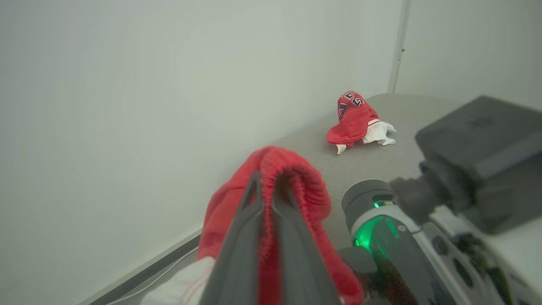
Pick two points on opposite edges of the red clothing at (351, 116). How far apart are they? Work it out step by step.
True size ≈ 13.7 cm
Opposite edges: (332, 143), (364, 100)
Size in pixels = √((364 − 332)² + (143 − 100)²) = 54 px
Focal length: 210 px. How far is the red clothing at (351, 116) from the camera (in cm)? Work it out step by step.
Distance from the camera = focal length × true size ÷ size in pixels = 210 × 13.7 ÷ 54 = 53.3 cm
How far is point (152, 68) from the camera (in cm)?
48.6
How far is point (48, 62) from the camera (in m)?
0.356
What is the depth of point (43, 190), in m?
0.417
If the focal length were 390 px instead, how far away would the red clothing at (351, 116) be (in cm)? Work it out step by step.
Distance from the camera = focal length × true size ÷ size in pixels = 390 × 13.7 ÷ 54 = 98.9 cm
